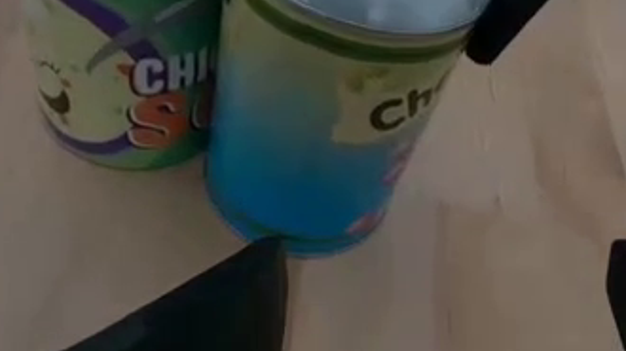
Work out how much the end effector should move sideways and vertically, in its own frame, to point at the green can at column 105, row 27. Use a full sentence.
Aligning the claw with the green can at column 105, row 27 in the end effector's frame takes 3.5 inches left and 1.4 inches up.
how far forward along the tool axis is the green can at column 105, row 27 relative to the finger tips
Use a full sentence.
The fingertips would come level with the green can at column 105, row 27 after a forward move of 2.7 inches.
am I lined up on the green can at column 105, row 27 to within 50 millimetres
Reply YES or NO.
NO
